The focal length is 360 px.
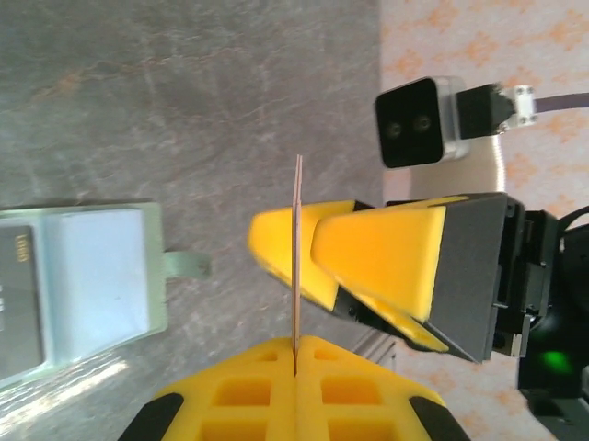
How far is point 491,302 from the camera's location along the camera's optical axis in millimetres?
121

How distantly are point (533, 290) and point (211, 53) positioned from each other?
311mm

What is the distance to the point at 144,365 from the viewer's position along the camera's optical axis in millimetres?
284

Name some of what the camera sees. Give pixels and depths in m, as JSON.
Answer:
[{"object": "dark card", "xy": [18, 303], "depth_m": 0.207}]

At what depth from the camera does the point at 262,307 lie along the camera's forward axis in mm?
404

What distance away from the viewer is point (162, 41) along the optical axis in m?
0.287

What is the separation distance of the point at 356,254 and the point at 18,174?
0.210 meters

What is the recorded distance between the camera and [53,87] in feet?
0.738

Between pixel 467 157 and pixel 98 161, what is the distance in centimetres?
23.2

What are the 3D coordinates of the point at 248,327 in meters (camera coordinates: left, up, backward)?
(0.045, -0.113, -0.384)

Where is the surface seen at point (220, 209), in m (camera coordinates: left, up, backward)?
(0.067, 0.012, -0.347)

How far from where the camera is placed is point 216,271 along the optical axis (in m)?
0.345

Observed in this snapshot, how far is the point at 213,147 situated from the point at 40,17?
0.505 feet

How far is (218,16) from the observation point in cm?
33.6

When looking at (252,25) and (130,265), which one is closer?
(130,265)

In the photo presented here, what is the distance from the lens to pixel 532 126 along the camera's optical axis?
0.591 m

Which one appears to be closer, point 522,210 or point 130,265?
point 522,210

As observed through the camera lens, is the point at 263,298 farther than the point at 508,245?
Yes
